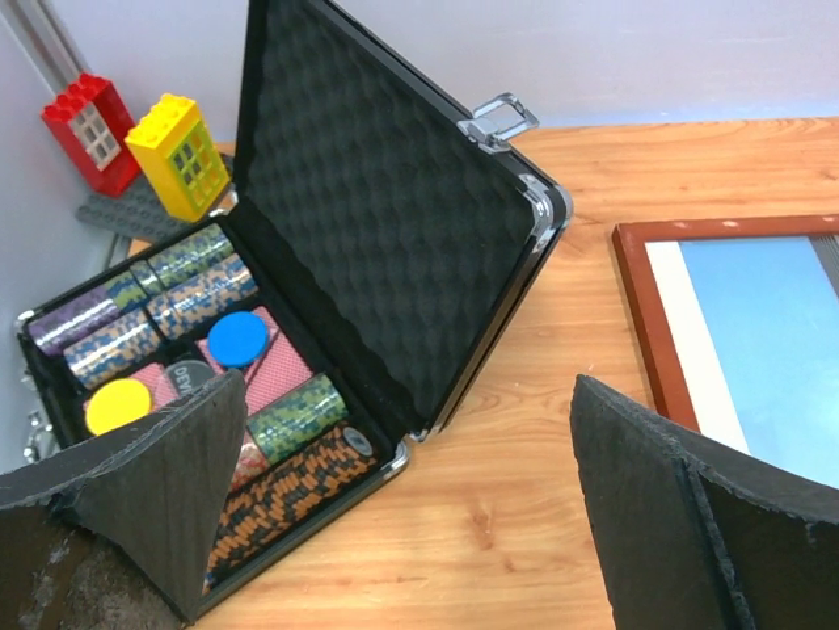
The lateral shift required before the jaws line up with the metal clip located at (480, 127) is 1.4 in right.
Along the camera's viewing axis, the metal clip located at (480, 127) is 11.1 in out.
